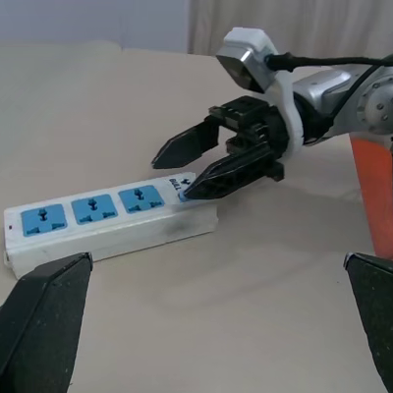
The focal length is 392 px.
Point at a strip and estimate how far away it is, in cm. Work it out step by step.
Position in the image: (106, 221)
Edge pixels: (4, 245), (205, 201)
Apparent span = √((205 - 4)² + (245 - 201)²) = 206 px
Real span ≈ 16.6 cm
Distance from the camera = focal length × real span / apparent span = 392 × 16.6 / 206 = 31.6 cm
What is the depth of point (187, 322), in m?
0.278
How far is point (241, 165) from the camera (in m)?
0.307
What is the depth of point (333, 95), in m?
0.330
